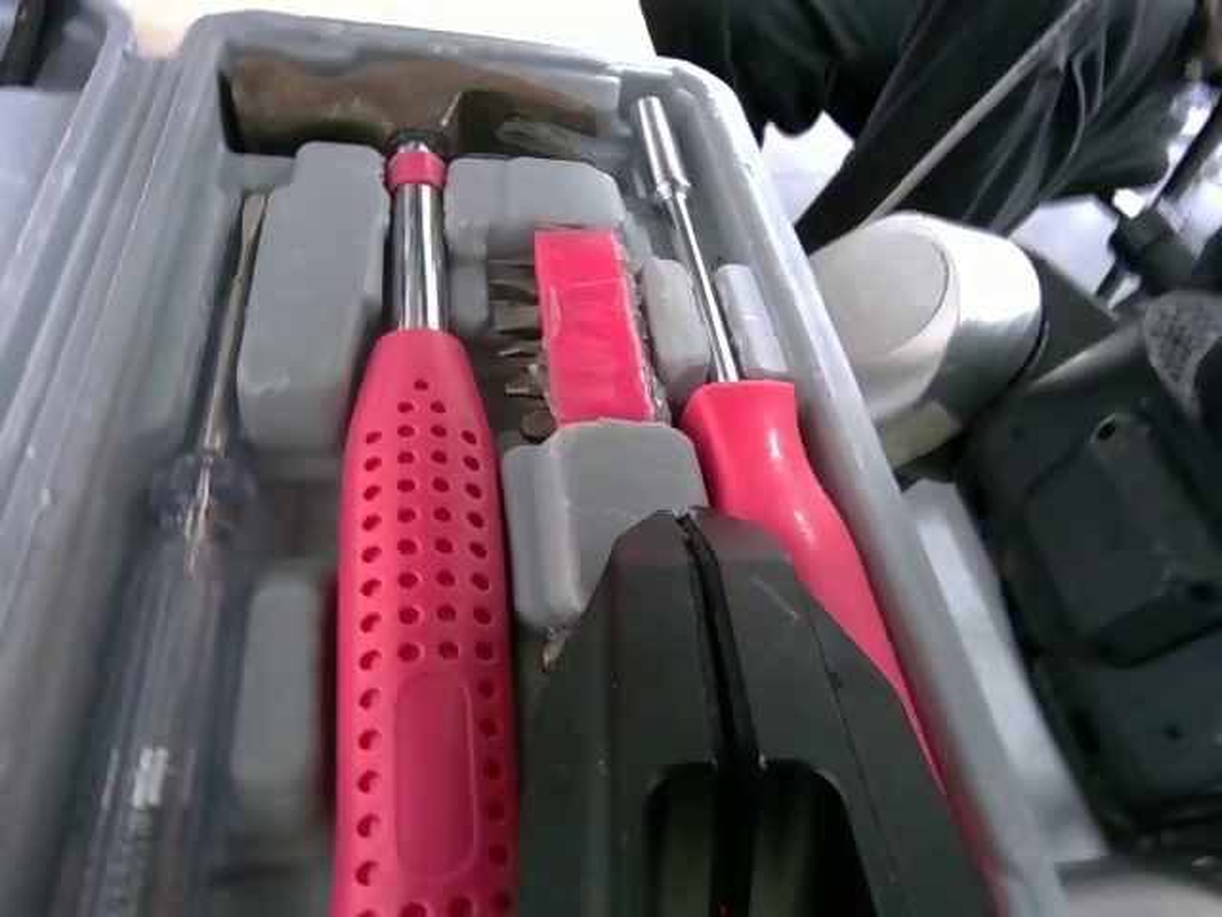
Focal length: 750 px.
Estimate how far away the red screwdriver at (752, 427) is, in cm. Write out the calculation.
True span ~ 1.7 cm
Opposite edges: (697, 450), (794, 411)
Span in pixels = sqrt((794 - 697)**2 + (450 - 411)**2) = 105 px
Depth = focal length * true span / span in pixels = 750 * 1.7 / 105 = 12.1 cm
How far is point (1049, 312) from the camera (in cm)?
27.7
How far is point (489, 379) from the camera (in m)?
0.127
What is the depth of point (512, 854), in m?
0.082
